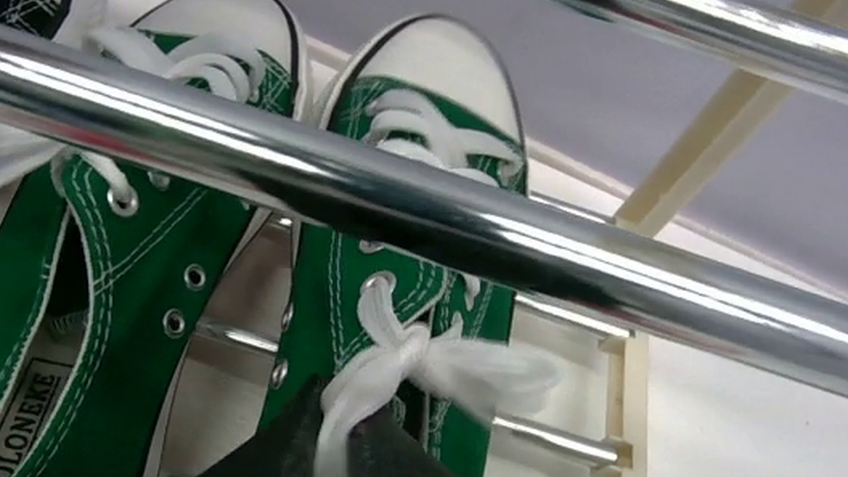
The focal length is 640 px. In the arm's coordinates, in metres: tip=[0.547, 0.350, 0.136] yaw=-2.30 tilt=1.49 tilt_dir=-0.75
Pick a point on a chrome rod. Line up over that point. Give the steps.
Chrome rod: pixel (326, 172)
Where the gripper would land: (338, 386)
Offset right in the image ≈ -0.015 m
Offset up in the image ≈ -0.012 m, ignoring height (the point only appears above the landing spot because of the viewpoint)
Image right, in the arm's axes = (cos(yaw), sin(yaw)) = (cos(-2.30), sin(-2.30)) = (-0.666, -0.746)
Image up, in the arm's axes = (-sin(yaw), cos(yaw)) = (0.746, -0.666)
Move = offset right × image right + offset up × image up = -0.015 × (-0.666, -0.746) + (-0.012) × (0.746, -0.666) = (0.001, 0.019) m
New position = tip + move = (0.547, 0.350) + (0.001, 0.019) = (0.548, 0.369) m
Distance to move = √(0.001² + 0.019²) = 0.019 m
Lined up before moving (within 0.02 m)? 0.019 < 0.02, so yes
